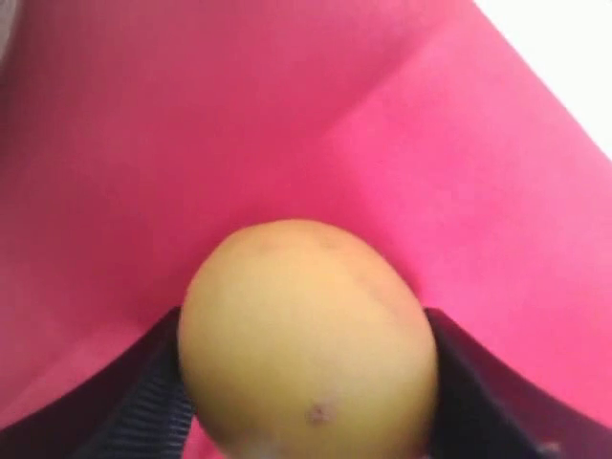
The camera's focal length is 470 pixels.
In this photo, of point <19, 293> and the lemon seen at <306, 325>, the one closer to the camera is the lemon seen at <306, 325>.
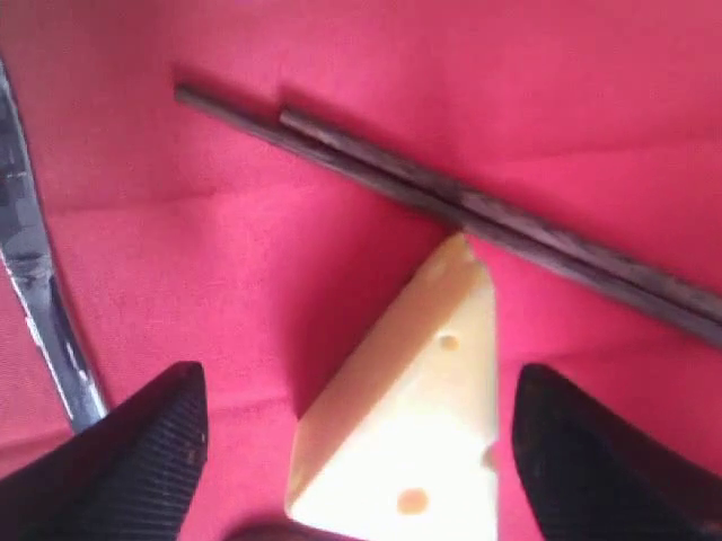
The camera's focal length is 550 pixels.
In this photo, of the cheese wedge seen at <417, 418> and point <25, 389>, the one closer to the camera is the cheese wedge seen at <417, 418>.
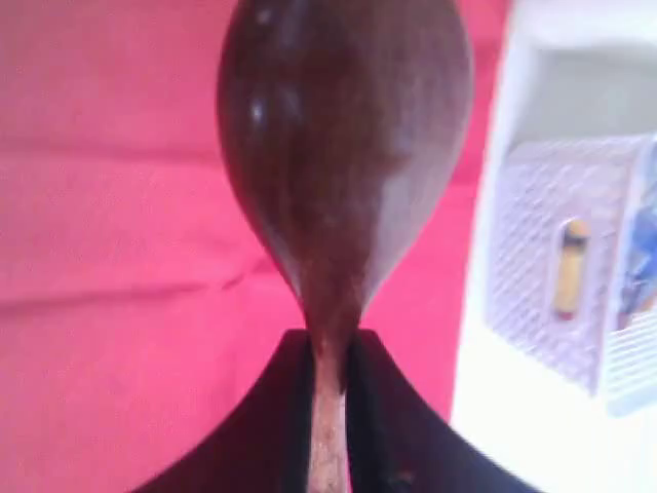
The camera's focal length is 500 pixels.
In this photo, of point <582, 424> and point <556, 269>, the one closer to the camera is point <556, 269>.
